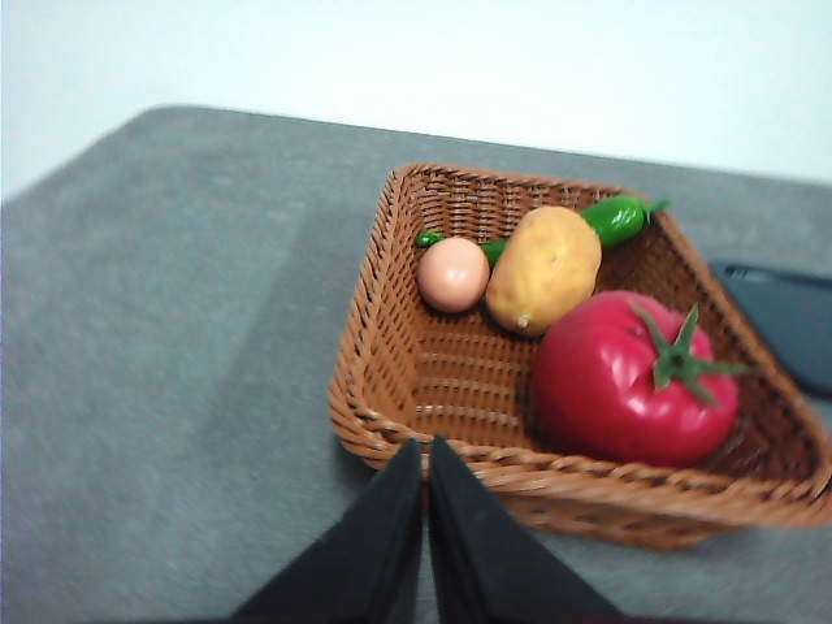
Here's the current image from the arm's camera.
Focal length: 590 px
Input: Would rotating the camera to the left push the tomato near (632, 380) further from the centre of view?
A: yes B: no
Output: A
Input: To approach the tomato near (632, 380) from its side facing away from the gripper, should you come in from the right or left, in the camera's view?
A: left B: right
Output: B
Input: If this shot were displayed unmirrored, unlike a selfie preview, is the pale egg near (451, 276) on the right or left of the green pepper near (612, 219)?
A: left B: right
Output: A
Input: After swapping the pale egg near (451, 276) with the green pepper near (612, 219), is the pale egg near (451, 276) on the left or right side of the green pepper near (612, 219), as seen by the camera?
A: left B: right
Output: B
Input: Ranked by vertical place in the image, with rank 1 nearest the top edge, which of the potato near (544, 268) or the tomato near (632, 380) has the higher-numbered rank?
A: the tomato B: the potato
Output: A
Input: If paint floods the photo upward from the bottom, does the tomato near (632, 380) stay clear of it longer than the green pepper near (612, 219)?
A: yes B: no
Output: B
